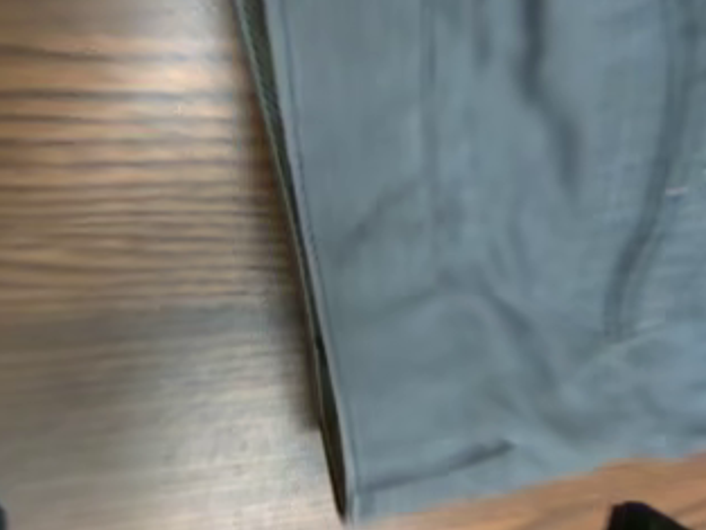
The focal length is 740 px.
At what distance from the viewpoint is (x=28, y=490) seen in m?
0.203

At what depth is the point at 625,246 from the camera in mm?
241

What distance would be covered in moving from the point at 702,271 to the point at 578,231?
0.054 metres

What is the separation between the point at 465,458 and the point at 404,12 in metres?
0.144

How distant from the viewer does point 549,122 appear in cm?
21.8

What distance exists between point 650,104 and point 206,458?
171 mm

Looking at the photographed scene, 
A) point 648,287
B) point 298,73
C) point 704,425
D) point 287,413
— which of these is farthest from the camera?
point 704,425

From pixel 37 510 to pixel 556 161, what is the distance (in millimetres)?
184

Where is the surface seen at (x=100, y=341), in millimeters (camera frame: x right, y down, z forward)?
(-69, 21, 196)

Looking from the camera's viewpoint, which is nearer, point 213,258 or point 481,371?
point 213,258

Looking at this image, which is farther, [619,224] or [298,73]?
[619,224]

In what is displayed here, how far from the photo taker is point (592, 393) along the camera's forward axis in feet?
0.841

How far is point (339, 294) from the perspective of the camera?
0.215 m

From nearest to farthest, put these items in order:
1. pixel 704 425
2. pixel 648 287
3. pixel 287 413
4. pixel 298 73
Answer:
pixel 298 73 < pixel 287 413 < pixel 648 287 < pixel 704 425

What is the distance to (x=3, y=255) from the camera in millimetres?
181

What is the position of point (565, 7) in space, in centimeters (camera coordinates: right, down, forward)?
(5.9, -7.2, 20.8)

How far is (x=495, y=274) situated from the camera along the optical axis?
0.750ft

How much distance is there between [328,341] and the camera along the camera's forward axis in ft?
0.716

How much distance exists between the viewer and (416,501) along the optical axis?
248mm

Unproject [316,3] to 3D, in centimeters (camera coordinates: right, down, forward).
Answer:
(-0.9, -6.7, 18.7)

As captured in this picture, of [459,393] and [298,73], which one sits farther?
[459,393]

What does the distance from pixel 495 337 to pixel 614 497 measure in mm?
91
